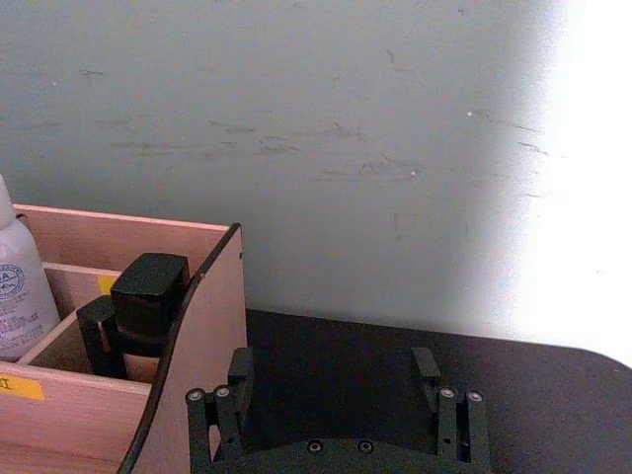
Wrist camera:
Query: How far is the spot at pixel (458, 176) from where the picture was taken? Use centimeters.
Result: 32.6 cm
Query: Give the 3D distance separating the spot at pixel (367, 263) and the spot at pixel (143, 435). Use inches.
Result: 10.0 in
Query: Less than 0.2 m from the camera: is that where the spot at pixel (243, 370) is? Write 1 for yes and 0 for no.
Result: 1
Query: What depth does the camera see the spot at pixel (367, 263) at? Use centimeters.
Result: 37.5 cm
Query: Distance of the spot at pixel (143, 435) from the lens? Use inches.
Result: 6.4 in
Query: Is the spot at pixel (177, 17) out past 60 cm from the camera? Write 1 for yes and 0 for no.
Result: 0
